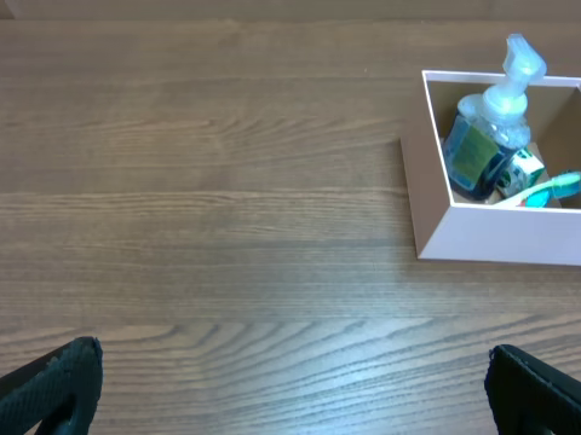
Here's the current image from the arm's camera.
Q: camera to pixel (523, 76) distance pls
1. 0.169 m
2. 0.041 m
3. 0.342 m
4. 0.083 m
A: 3
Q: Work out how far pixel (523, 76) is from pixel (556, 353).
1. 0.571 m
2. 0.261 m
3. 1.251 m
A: 2
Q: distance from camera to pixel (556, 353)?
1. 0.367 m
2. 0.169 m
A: 1
